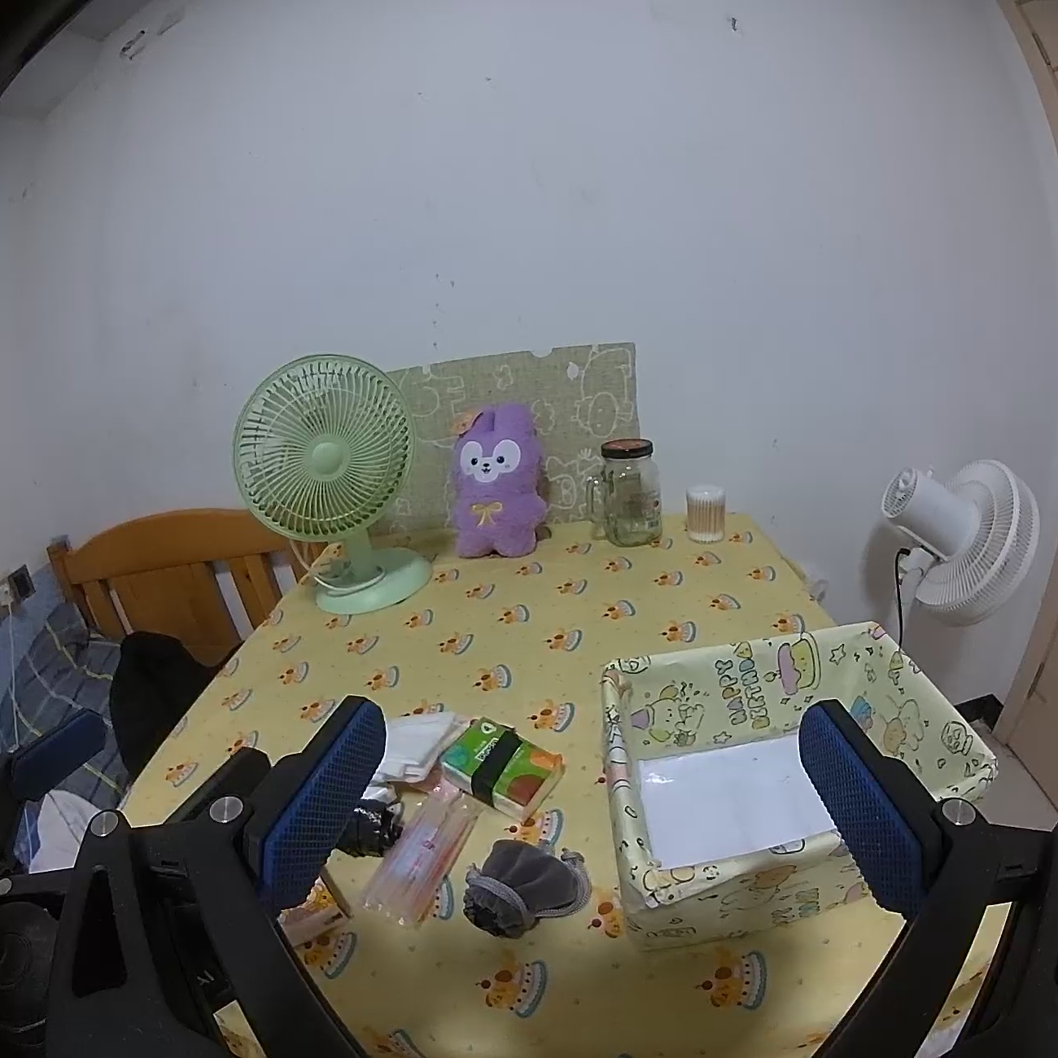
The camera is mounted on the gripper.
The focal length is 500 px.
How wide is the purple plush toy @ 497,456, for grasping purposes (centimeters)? 11.6 centimetres
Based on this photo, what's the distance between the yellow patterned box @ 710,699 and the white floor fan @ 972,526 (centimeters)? 62.6 centimetres
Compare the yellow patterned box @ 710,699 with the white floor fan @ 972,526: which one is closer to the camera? the yellow patterned box
